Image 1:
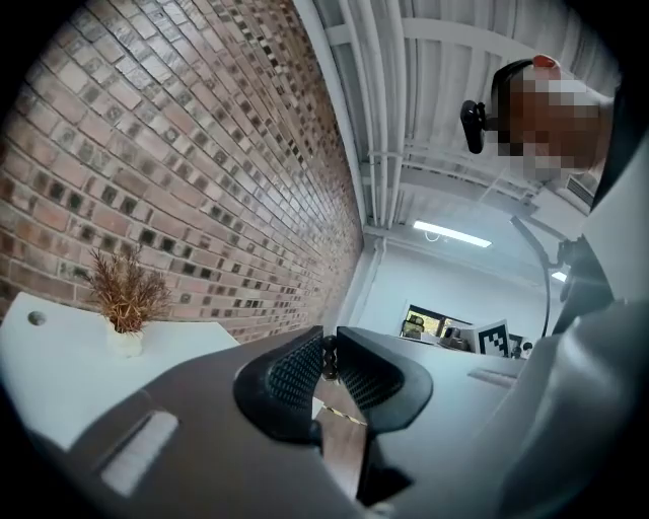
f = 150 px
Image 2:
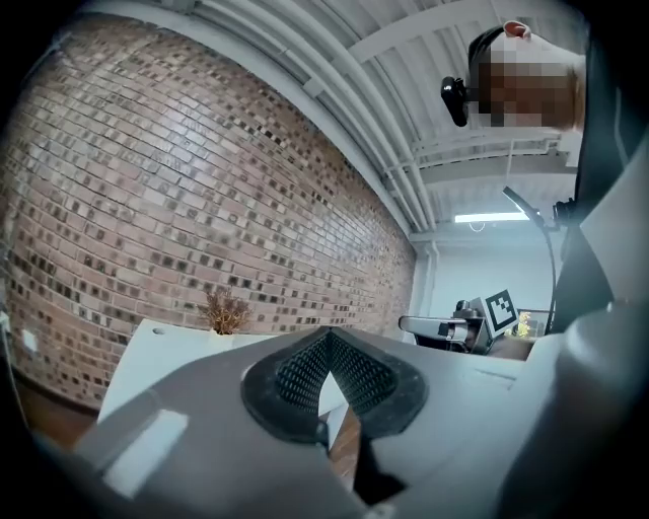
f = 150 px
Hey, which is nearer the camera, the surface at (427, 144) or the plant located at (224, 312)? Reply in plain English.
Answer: Going with the plant located at (224, 312).
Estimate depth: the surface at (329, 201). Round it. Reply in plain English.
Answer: Its depth is about 1.20 m.
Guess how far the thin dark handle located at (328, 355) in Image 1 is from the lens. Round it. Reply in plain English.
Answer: Close to 0.10 m.
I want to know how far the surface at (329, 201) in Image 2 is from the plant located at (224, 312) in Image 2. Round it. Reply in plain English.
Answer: About 1.04 m.
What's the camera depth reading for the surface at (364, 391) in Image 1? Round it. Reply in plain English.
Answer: Depth: 0.07 m.
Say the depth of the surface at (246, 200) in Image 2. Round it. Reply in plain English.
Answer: Maybe 0.75 m.
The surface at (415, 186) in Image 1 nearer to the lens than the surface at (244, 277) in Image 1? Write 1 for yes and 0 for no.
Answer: 0
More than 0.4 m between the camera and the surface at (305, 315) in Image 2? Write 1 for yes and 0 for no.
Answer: 1
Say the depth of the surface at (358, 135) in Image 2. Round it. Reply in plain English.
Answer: About 1.38 m.
